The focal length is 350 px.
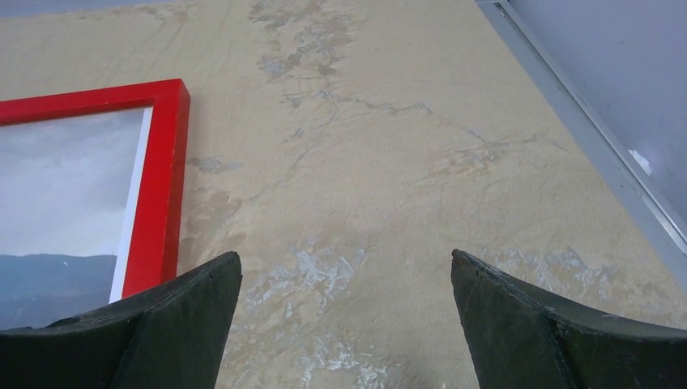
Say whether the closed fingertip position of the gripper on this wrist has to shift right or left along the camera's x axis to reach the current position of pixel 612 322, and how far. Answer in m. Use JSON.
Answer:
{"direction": "right", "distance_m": 0.058}

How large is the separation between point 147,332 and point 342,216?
17.0cm

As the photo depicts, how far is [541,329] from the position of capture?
7.9cm

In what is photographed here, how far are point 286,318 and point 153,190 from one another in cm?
12.4

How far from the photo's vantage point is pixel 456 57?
33.8 cm

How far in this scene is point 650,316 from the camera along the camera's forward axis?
0.203 metres

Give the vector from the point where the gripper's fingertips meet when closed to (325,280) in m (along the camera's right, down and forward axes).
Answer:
(-0.013, 0.024, 0.068)

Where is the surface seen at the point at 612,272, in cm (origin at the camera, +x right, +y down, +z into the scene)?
(16.4, 4.6, 21.7)

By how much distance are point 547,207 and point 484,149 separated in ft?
0.206

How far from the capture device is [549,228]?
235 mm

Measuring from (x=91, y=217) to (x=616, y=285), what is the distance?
1.130 feet

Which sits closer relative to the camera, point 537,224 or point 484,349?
point 484,349

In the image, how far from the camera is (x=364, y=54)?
0.341 meters

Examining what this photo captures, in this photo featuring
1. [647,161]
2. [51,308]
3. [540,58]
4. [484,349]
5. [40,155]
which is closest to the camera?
[484,349]

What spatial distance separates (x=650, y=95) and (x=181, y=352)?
1.243ft

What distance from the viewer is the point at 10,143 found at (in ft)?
0.919

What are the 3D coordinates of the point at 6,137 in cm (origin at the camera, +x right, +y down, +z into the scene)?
(-27.8, -5.0, 28.1)

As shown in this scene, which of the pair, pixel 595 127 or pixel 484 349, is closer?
pixel 484 349

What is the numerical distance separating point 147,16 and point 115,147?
0.661 feet

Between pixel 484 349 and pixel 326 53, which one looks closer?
pixel 484 349

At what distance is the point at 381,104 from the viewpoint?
0.991 ft

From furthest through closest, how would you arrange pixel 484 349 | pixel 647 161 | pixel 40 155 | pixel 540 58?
pixel 540 58
pixel 647 161
pixel 40 155
pixel 484 349

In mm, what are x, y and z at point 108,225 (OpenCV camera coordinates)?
(-163, 18, 236)

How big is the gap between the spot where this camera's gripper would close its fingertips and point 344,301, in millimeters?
70

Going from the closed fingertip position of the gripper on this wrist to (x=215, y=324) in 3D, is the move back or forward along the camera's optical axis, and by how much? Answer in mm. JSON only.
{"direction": "back", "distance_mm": 32}

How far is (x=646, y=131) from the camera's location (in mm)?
299

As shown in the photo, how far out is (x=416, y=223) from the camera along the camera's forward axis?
23.8cm
